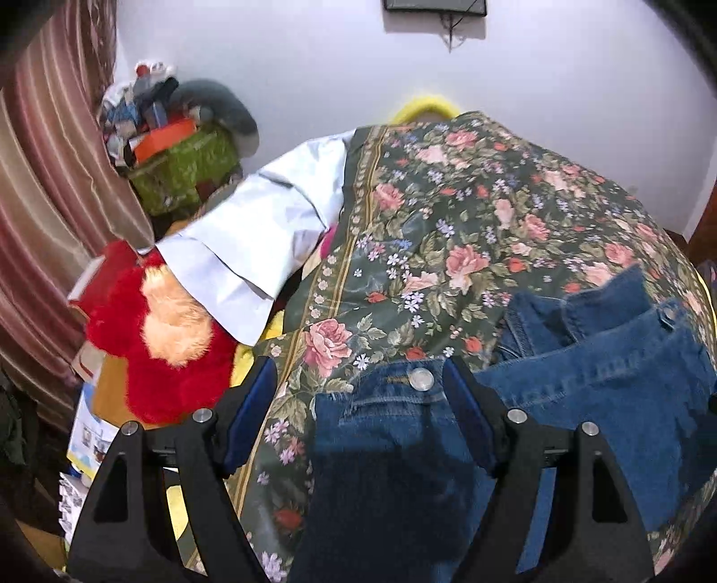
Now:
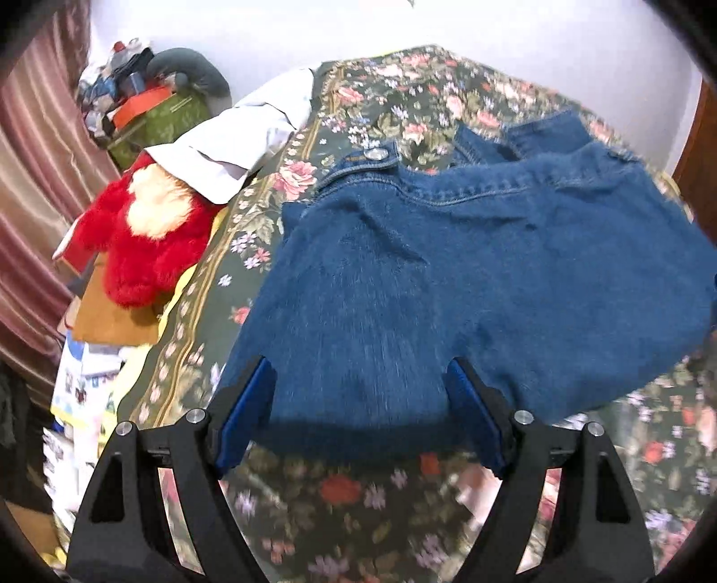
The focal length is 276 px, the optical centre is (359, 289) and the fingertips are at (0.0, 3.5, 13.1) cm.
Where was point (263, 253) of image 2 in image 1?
[297, 444]
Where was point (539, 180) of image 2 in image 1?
[583, 377]
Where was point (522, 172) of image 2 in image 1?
[568, 369]
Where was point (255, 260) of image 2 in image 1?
[290, 453]
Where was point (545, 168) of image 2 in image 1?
[592, 360]
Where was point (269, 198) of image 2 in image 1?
[300, 376]
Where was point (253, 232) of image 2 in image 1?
[285, 419]
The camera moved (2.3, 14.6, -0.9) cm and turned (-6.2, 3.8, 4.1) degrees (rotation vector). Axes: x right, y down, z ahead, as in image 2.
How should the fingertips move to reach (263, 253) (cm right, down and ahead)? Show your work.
In image 1: (297, 444)
Lens distortion: too large to triangulate
Depth by eye ~ 21.4 cm
Right of the camera ~ -7.8 cm
Down from the camera ~ -2.9 cm
From the fingertips = (right, down, depth) - fingertips = (-7.8, -2.9, 21.4) - (0.0, 3.5, 13.1) = (-7.8, -6.4, 8.3) cm
Would the fingertips close on that exact spot? no
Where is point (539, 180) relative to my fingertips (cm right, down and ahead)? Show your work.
In image 1: (583, 377)
Lens distortion: too large to triangulate
Depth by eye ~ 20.3 cm
Right of the camera ~ 16.8 cm
Down from the camera ~ -10.1 cm
From the fingertips = (right, down, depth) - fingertips = (16.8, -10.1, 20.3) - (0.0, 3.5, 13.1) = (16.8, -13.6, 7.2) cm
Would the fingertips close on that exact spot? no
